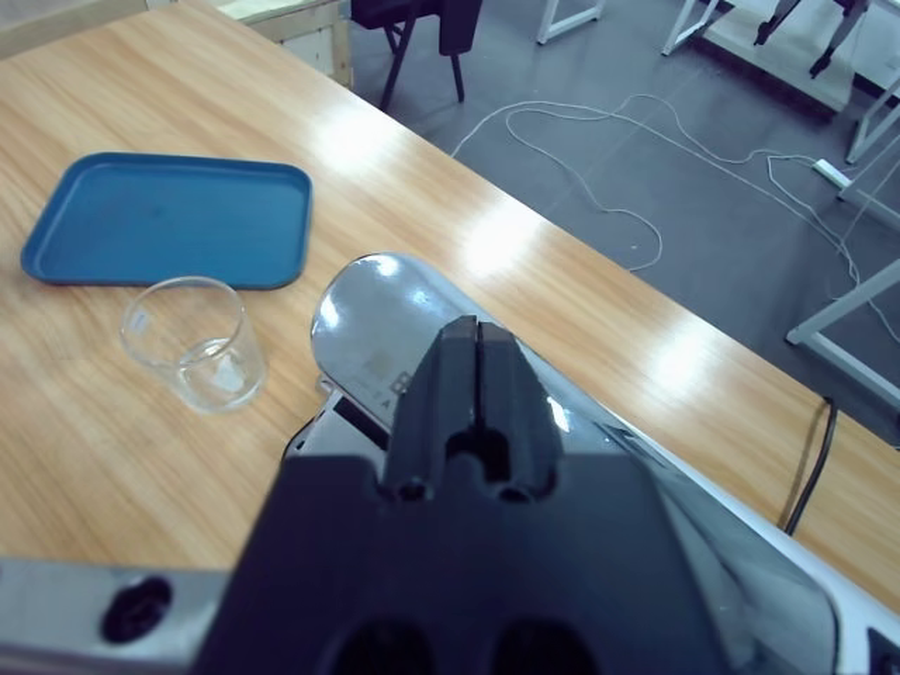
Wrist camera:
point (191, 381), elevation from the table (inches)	1.8
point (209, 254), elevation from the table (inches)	0.0
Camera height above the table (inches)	13.1
